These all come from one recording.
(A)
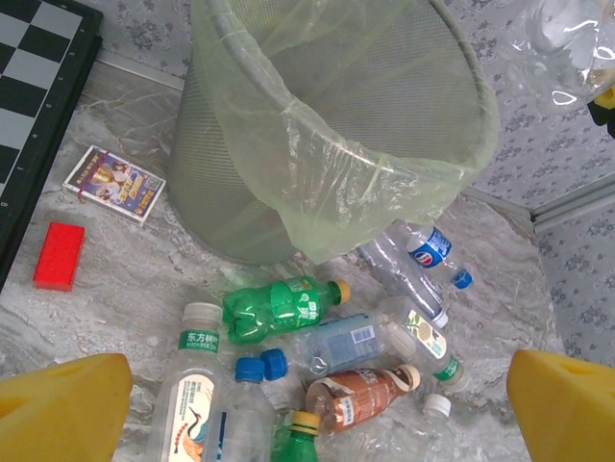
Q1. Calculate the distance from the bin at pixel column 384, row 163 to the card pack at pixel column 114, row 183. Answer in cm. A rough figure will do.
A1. 33

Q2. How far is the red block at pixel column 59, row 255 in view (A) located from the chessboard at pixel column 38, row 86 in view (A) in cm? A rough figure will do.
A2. 19

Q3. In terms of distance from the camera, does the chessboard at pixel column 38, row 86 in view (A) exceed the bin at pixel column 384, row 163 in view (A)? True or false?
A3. True

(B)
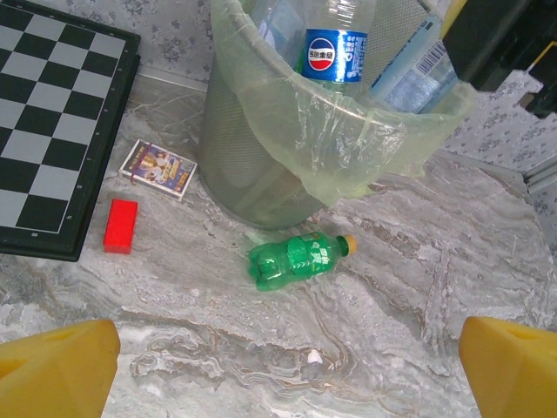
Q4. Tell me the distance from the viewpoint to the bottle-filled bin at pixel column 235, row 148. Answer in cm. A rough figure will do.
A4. 37

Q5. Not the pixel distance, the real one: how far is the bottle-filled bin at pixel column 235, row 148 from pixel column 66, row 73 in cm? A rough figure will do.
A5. 28

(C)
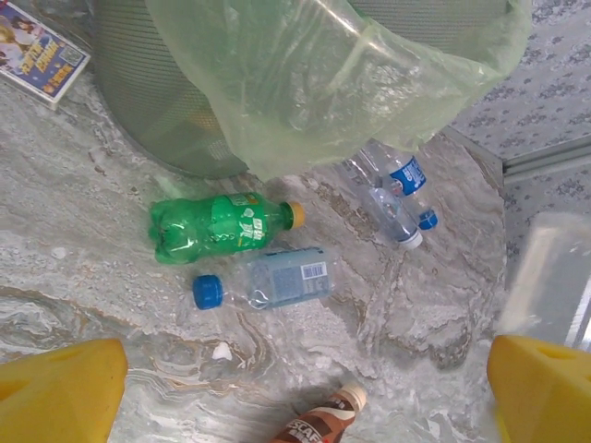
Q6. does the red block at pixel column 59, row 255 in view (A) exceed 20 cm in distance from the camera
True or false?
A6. True

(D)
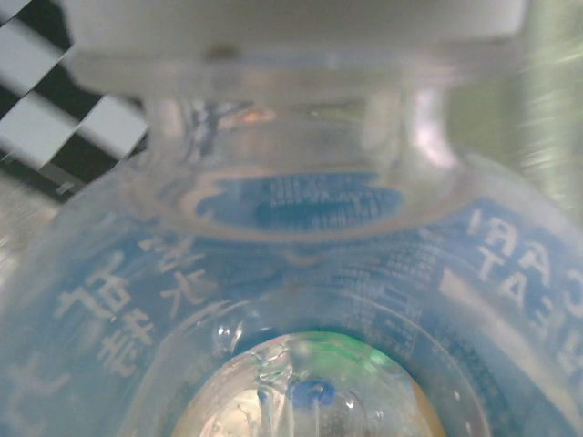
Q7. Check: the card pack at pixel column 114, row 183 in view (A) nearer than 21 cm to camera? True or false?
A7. False

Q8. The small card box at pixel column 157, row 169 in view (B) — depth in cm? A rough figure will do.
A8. 47

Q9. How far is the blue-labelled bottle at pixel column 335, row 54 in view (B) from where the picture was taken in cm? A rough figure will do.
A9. 30

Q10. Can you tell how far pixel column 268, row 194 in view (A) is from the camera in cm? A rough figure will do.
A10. 25

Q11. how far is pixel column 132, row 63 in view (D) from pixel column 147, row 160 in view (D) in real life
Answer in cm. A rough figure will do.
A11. 8

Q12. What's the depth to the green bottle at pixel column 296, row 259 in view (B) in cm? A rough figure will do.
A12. 44

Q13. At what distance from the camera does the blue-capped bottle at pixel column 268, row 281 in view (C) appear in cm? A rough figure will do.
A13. 36

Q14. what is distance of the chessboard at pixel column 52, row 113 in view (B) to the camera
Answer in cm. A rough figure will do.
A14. 42

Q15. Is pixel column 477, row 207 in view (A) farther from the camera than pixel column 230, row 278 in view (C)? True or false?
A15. True

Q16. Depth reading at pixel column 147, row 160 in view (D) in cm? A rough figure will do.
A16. 30

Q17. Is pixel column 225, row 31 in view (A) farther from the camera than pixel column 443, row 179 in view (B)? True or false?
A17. False

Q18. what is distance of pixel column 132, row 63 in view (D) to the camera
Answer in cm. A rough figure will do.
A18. 30

